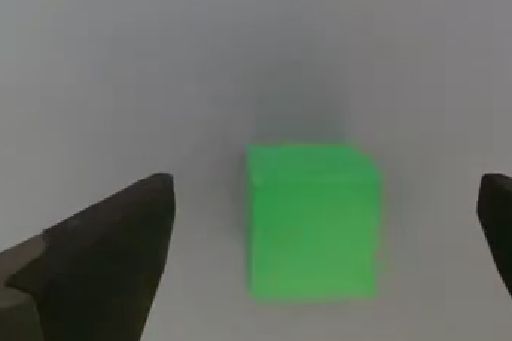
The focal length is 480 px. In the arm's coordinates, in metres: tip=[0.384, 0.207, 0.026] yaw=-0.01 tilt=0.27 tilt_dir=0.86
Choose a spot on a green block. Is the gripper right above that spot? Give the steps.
Green block: at (313, 180)
Where the gripper would land: (326, 201)
Gap right in the picture ≈ -0.004 m
Gap up in the picture ≈ 0.005 m
Picture right, in the arm's axes = (cos(yaw), sin(yaw)) = (cos(-0.01), sin(-0.01)) = (1.000, -0.010)
Picture up, in the arm's axes = (-sin(yaw), cos(yaw)) = (0.010, 1.000)
Move = gap right × picture right + gap up × picture up = -0.004 × (1.000, -0.010) + 0.005 × (0.010, 1.000) = (-0.004, 0.005) m
Goal = tip + move = (0.384, 0.207) + (-0.004, 0.005) = (0.380, 0.212) m
Length of the move = √((-0.004)² + 0.005²) = 0.006 m
Lined up (within 0.02 m)? 0.006 < 0.02, so yes
